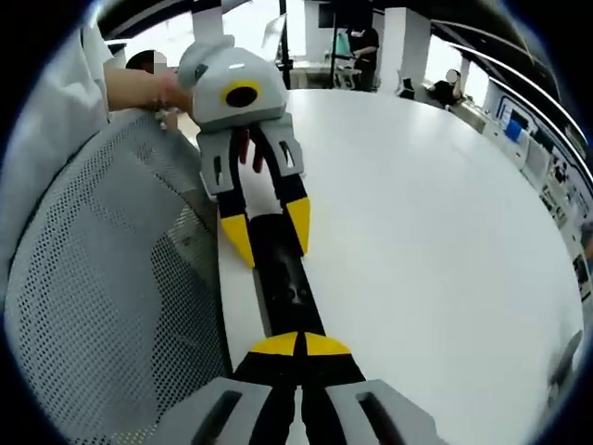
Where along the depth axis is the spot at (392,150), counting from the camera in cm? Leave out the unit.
30.1

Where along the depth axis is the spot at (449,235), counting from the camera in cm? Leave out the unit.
19.0

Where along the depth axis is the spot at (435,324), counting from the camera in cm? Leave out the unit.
13.2

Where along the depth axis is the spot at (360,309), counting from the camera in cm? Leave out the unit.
14.7

